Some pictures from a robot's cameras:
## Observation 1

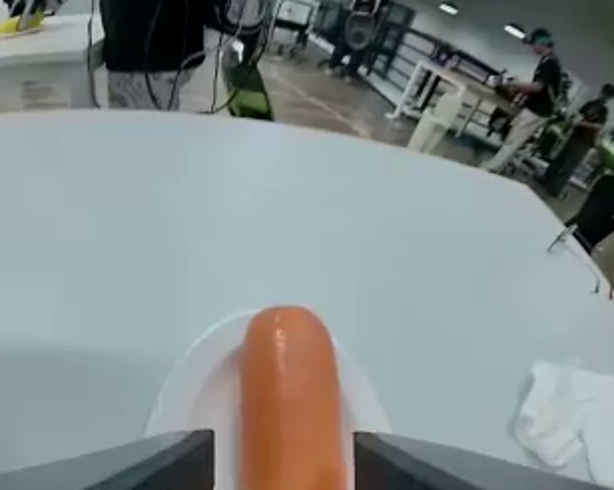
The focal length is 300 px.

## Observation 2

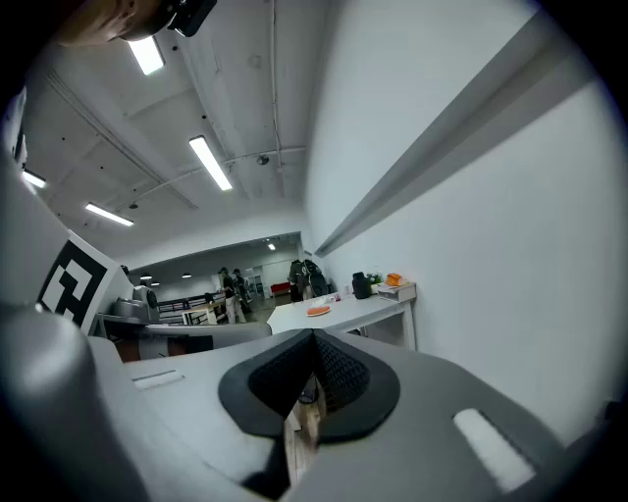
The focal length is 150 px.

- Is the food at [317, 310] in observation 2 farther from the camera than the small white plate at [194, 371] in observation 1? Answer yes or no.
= yes
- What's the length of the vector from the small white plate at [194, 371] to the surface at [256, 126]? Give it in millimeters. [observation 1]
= 328
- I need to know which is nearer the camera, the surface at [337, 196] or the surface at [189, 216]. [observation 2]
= surface at [337, 196]
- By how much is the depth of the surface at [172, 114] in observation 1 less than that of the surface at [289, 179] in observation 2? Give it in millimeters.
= 2640
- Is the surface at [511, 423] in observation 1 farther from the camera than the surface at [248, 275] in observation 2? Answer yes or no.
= no
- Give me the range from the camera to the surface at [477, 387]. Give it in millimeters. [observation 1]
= 198
